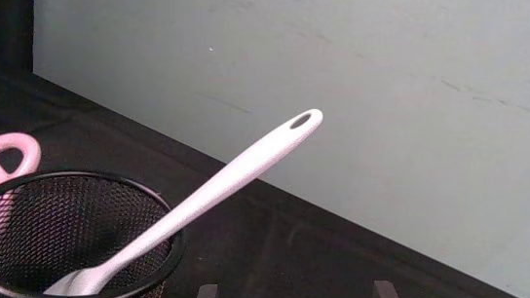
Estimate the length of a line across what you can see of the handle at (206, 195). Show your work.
True size ≈ 12.8 cm
Edge pixels: (103, 274), (320, 111)
Apparent size = √((320 − 103)² + (274 − 111)²) = 271 px
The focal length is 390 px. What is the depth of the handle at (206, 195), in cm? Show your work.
Depth = focal length × true size ÷ apparent size = 390 × 12.8 ÷ 271 = 18.4 cm
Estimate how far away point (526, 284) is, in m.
0.71
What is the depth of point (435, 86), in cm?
63.5
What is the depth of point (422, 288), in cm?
36.3
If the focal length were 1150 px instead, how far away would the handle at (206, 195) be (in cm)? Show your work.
Depth = focal length × true size ÷ apparent size = 1150 × 12.8 ÷ 271 = 54.3 cm
